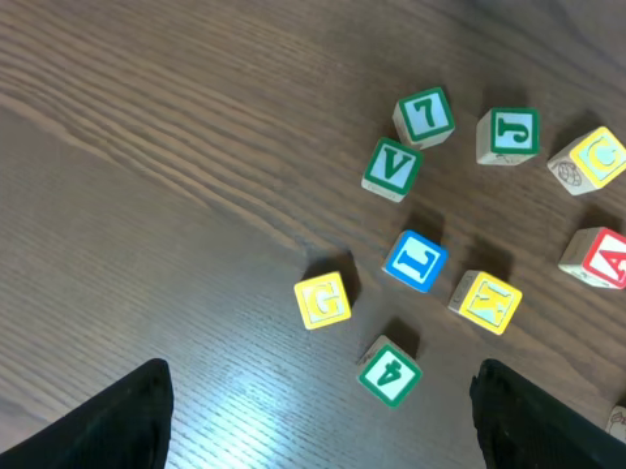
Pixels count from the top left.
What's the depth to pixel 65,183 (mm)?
317
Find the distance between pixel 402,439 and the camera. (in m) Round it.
0.29
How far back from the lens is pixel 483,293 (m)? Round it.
0.26
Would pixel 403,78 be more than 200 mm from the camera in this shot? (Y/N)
Y
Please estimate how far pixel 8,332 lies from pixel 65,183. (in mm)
119
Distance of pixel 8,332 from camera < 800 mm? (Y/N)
Y
